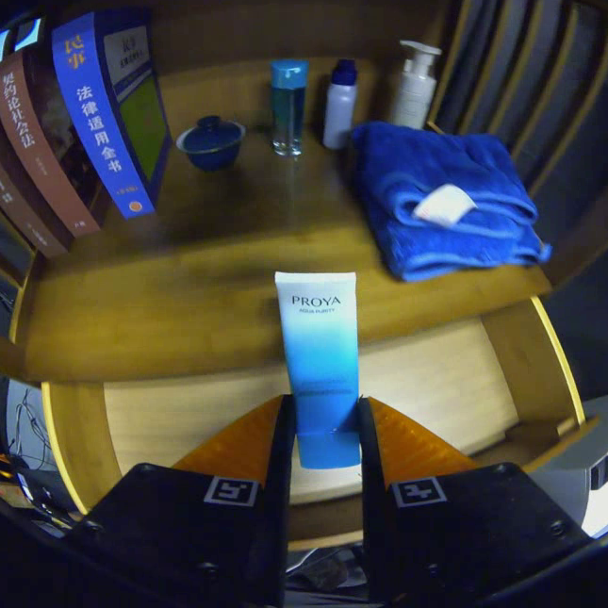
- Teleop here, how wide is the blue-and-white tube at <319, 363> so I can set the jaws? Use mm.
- roughly 33 mm
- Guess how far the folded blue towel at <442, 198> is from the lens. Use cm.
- roughly 22.0 cm
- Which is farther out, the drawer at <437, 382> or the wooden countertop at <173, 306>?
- the drawer
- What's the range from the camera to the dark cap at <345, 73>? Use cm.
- roughly 25.6 cm
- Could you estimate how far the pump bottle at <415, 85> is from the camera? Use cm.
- roughly 27.4 cm
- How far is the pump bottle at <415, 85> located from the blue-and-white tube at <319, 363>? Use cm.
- roughly 34.2 cm
